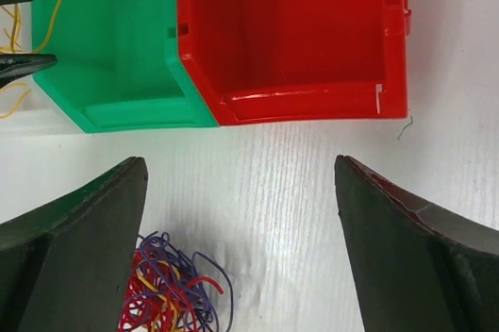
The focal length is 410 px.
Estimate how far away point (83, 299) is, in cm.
9.0
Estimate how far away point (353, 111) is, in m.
0.240
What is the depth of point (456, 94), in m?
0.247
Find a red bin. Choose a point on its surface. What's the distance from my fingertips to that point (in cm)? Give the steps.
Where the fingertips would meet: pixel (237, 163), depth ≈ 15.0 cm
Red bin: pixel (295, 14), depth ≈ 28.7 cm
Ahead = object depth − fingertip depth = 28.7 − 15.0 = 13.7 cm
Right of the fingertips ≈ 3.9 cm
Down from the fingertips ≈ -8.9 cm
Straight-line distance = √(ahead² + right² + down²) = √(13.7² + 3.9² + (-8.9)²) = 16.8 cm
